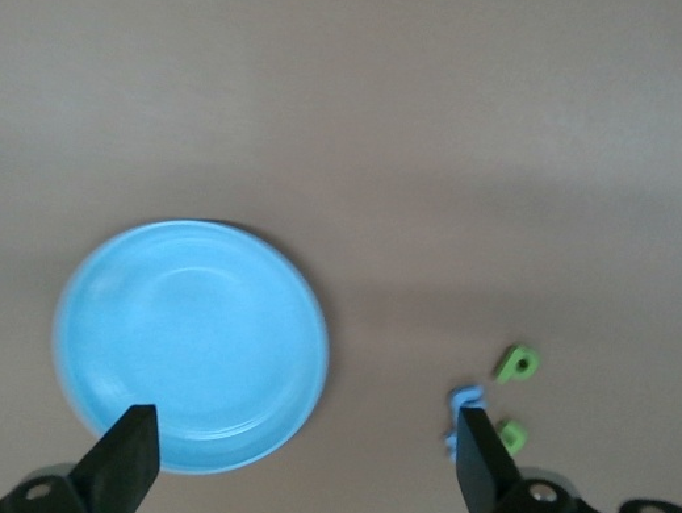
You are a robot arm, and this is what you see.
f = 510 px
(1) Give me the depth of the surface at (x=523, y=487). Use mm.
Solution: It's roughly 110 millimetres from the lens.
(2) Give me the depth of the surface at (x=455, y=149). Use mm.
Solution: It's roughly 377 millimetres from the lens.
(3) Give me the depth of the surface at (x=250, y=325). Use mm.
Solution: It's roughly 393 millimetres from the lens.
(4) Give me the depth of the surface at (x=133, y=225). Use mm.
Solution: It's roughly 383 millimetres from the lens.
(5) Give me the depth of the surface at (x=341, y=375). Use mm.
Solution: It's roughly 411 millimetres from the lens.
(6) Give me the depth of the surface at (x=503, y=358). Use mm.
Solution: It's roughly 412 millimetres from the lens.
